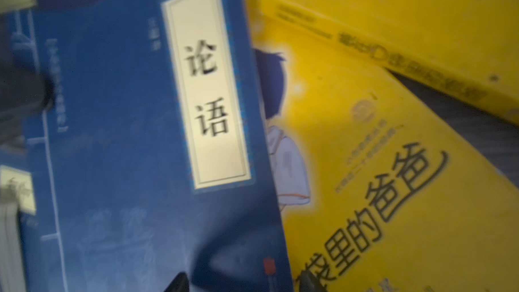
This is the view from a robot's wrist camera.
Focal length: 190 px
[request] Suppose the yellow book at 458,43 slid a tiny bit left within the picture. Would its on-screen distance from the navy book at 148,156 grow?
[reply] no
[request] Interpolating halfway from the navy book at 148,156 toward the yellow book at 458,43, is the new point to the right or left of where you started?
[reply] right
